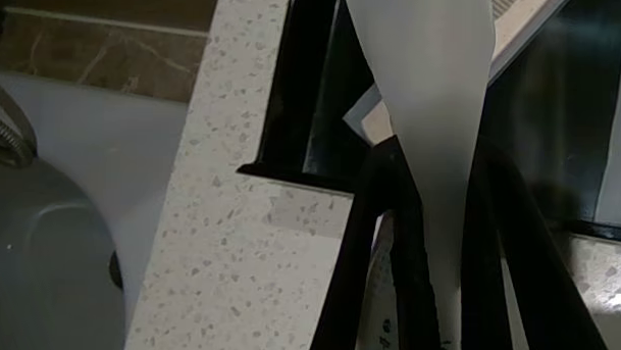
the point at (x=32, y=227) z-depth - 1072 mm
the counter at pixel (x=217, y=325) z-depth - 314 mm
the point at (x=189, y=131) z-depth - 340 mm
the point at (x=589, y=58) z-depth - 256 mm
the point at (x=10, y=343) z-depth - 1085 mm
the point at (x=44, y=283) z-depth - 1067 mm
